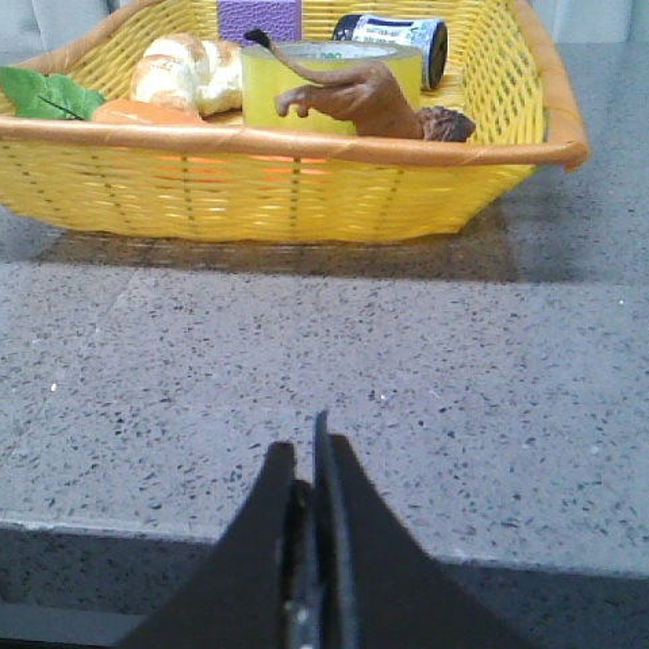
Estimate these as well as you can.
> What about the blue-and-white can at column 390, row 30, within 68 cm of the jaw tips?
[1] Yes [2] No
[1] Yes
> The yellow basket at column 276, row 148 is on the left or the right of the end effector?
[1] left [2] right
[1] left
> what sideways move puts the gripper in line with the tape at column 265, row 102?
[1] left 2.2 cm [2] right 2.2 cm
[1] left 2.2 cm
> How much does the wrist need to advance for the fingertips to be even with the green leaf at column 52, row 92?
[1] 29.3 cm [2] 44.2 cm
[1] 29.3 cm
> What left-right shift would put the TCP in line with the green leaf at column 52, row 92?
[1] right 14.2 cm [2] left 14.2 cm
[2] left 14.2 cm
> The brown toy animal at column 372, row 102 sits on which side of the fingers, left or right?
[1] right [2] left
[1] right
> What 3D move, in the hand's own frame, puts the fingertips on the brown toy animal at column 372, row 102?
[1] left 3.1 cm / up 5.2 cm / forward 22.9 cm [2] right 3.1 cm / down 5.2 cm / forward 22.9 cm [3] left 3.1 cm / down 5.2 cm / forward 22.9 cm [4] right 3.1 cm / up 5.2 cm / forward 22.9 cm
[4] right 3.1 cm / up 5.2 cm / forward 22.9 cm
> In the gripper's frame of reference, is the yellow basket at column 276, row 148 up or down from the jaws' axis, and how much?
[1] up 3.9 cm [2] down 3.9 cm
[1] up 3.9 cm
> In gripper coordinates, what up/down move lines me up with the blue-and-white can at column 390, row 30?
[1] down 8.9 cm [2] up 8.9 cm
[2] up 8.9 cm
